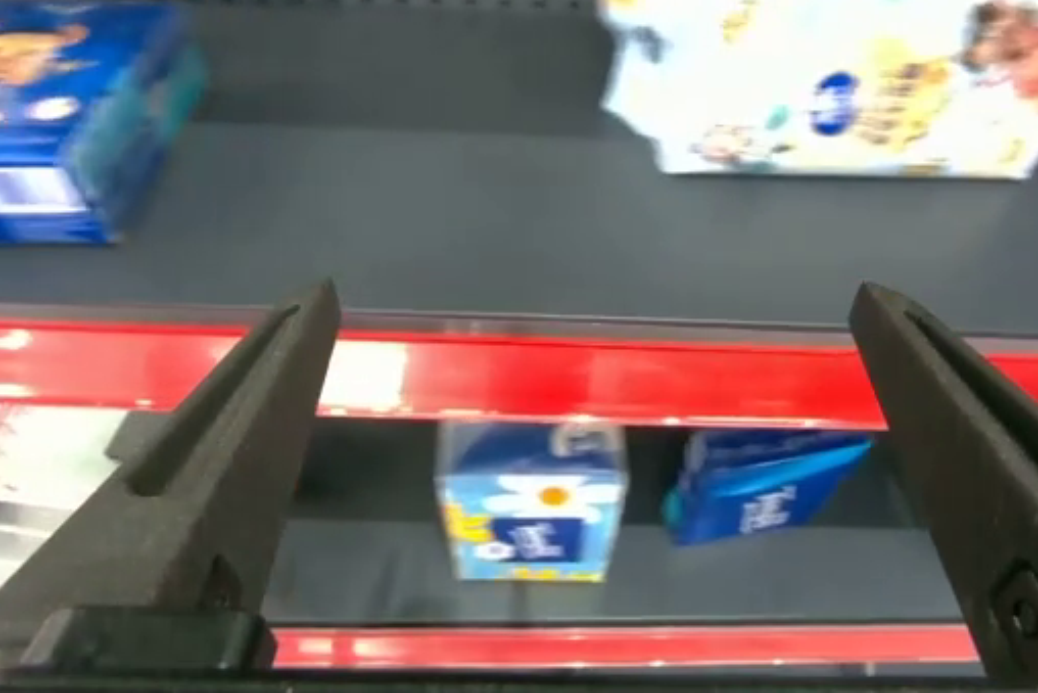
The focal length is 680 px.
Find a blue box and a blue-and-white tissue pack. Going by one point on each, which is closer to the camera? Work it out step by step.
Blue box: at (532, 477), depth ~ 49.6 cm
Blue-and-white tissue pack: at (810, 66), depth ~ 32.2 cm
Compare the depths: 32.2 < 49.6
Closer to the camera: blue-and-white tissue pack
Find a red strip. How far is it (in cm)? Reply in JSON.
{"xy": [926, 642], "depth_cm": 64.0}
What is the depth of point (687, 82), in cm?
33.8
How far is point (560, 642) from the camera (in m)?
0.625
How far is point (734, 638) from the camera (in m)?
0.630
